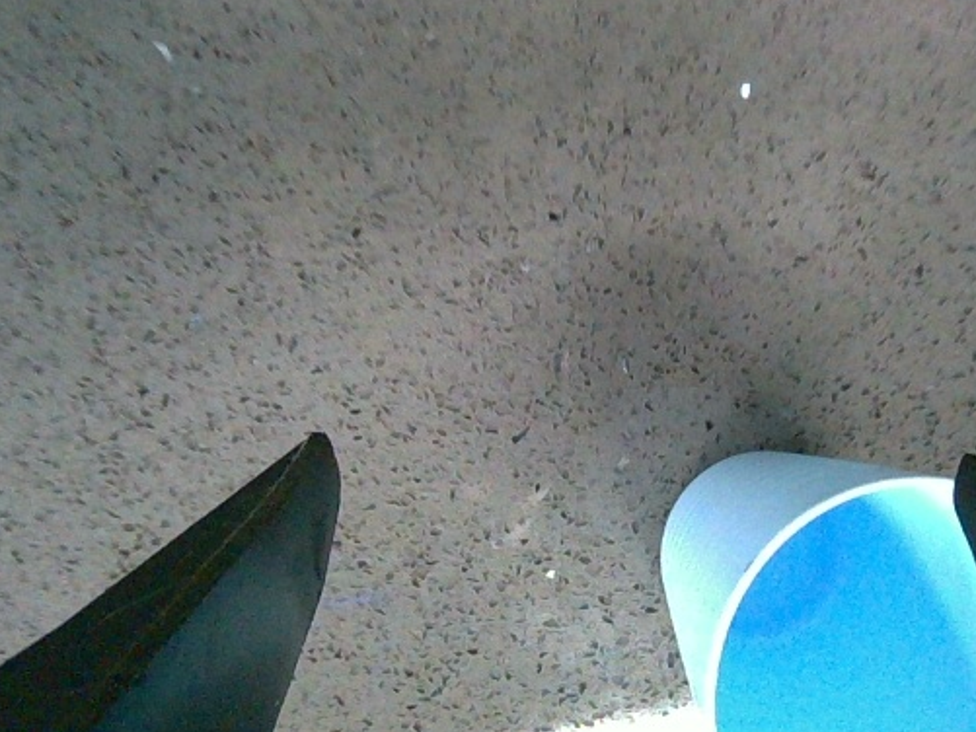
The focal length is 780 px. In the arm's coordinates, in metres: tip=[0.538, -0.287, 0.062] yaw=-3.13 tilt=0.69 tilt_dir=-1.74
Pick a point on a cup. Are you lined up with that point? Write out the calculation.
Cup: at (838, 627)
Going straight down, the gripper lands at: (532, 443)
Error right in the picture: about 0.081 m
Error up in the picture: about -0.047 m
Picture right, in the arm's axes = (cos(yaw), sin(yaw)) = (cos(-3.13), sin(-3.13)) = (-1.000, -0.012)
Picture up, in the arm's axes = (-sin(yaw), cos(yaw)) = (0.012, -1.000)
Move = error right * picture right + error up * picture up = 0.081 * (-1.000, -0.012) + (-0.047) * (0.012, -1.000) = (-0.082, 0.046) m
New position = tip + move = (0.538, -0.287) + (-0.082, 0.046) = (0.456, -0.241) m
Distance to move = sqrt((-0.082)^2 + 0.046^2) = 0.094 m
Lined up (within 0.02 m)? 0.094 >= 0.02, so no
